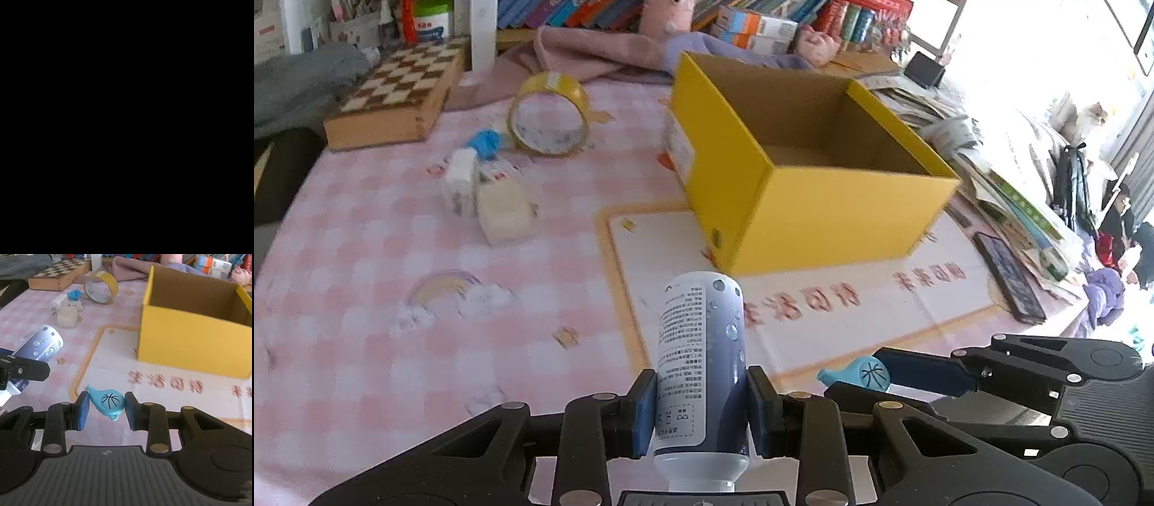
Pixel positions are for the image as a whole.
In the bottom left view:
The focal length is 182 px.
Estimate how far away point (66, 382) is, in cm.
31.0
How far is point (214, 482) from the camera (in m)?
0.035
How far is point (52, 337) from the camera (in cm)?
17.9
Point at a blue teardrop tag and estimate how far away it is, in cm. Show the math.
Position in the image: (108, 401)
Endpoints: (97, 410), (111, 389)
Size in pixels = sqrt((111 - 97)^2 + (410 - 389)^2) = 25 px
Real size: about 2.2 cm
Distance from the camera = focal length * real size / size in pixels = 182 * 2.2 / 25 = 16.0 cm
